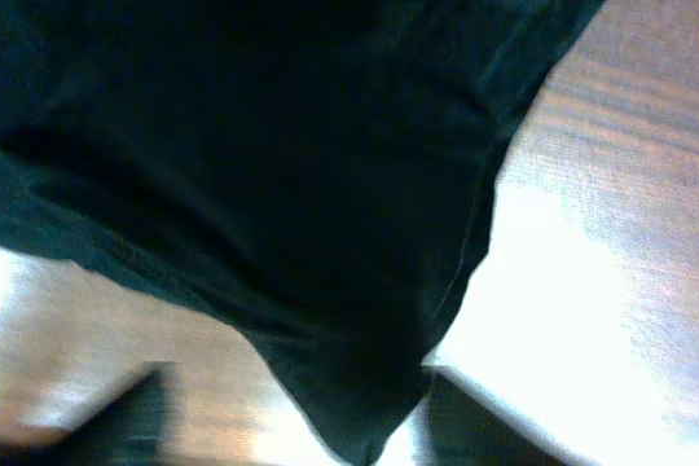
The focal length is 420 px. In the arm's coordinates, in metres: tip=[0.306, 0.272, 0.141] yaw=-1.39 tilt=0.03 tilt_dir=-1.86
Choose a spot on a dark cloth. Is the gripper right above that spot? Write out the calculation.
Dark cloth: at (245, 153)
Where the gripper would land: (289, 182)
Offset right in the image ≈ -0.023 m
Offset up in the image ≈ 0.015 m
Image right, in the arm's axes = (cos(yaw), sin(yaw)) = (cos(-1.39), sin(-1.39)) = (0.180, -0.984)
Image up, in the arm's axes = (-sin(yaw), cos(yaw)) = (0.984, 0.180)
Move = offset right × image right + offset up × image up = -0.023 × (0.180, -0.984) + 0.015 × (0.984, 0.180) = (0.011, 0.025) m
Target = tip + move = (0.306, 0.272) + (0.011, 0.025) = (0.317, 0.297) m
Length of the move = √(0.011² + 0.025²) = 0.027 m
Lined up (within 0.02 m)? 0.027 ≥ 0.02, so no
